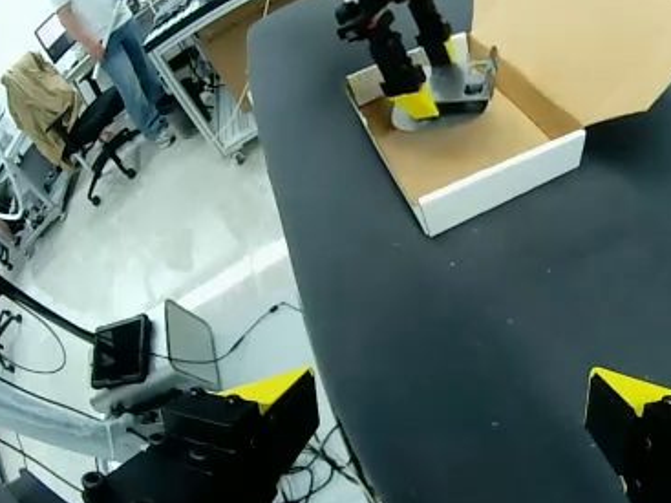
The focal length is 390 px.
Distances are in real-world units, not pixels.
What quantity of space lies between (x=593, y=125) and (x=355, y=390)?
1.007 feet

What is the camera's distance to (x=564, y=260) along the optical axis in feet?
0.774

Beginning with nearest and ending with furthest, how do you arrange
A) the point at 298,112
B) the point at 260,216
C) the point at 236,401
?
the point at 236,401 → the point at 298,112 → the point at 260,216

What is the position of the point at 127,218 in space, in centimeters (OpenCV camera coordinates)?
(-124.7, -16.4, 202.2)

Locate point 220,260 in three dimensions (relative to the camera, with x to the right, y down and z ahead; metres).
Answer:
(-0.463, 0.040, 1.487)

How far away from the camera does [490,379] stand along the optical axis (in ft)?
0.723

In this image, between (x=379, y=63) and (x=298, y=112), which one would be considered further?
(x=298, y=112)

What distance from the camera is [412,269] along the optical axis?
0.282 m

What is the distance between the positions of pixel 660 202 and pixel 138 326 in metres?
1.154

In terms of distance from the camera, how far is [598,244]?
9.03 inches

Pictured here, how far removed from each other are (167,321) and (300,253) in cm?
82.6

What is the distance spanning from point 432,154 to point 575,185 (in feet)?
0.422

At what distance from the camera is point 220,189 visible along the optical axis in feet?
5.699

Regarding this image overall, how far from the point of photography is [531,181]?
265mm

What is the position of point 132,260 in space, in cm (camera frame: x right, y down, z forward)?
(-106.0, 6.0, 178.5)

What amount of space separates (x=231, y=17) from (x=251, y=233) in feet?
2.978

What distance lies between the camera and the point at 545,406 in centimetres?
19.7

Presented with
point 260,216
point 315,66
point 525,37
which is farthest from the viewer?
point 260,216

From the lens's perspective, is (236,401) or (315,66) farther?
(315,66)

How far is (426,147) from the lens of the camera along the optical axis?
0.335 metres

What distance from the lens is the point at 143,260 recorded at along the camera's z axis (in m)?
1.738

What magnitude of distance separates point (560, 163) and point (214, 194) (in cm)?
166.5
